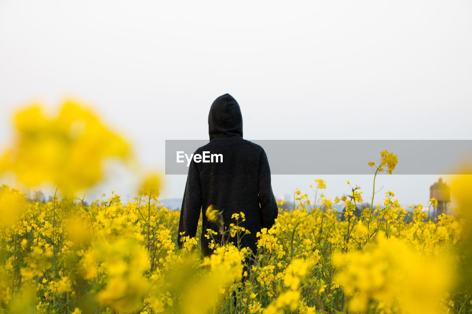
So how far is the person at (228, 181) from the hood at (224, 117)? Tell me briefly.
40 centimeters or so.
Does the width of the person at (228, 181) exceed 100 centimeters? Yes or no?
No.
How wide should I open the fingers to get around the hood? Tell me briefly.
The hood: about 21 centimeters.
